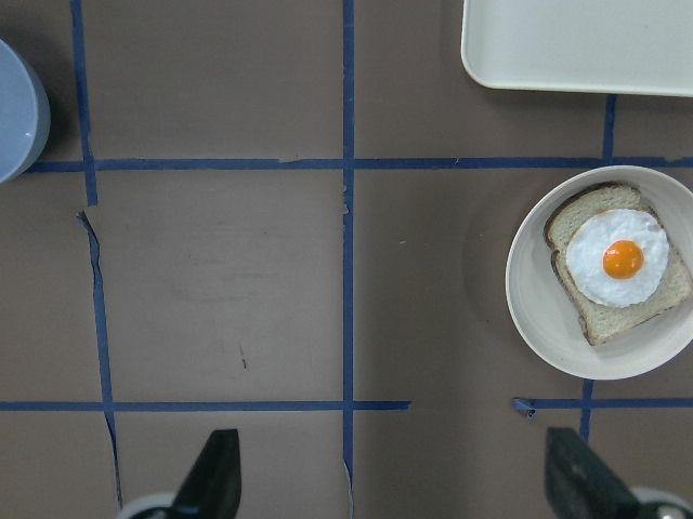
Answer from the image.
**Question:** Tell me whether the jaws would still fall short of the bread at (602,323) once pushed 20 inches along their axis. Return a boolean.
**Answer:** false

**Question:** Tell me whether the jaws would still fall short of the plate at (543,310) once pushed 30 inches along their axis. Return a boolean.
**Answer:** false

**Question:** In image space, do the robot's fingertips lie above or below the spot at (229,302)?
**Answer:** In the photo, the robot's fingertips are below the spot at (229,302).

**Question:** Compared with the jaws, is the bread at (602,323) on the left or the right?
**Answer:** Going by the photo, right.

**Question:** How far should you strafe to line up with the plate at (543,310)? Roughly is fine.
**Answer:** Approximately 0.17 metres to the right.

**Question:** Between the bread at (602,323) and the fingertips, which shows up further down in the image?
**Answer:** The fingertips are further down in the image.

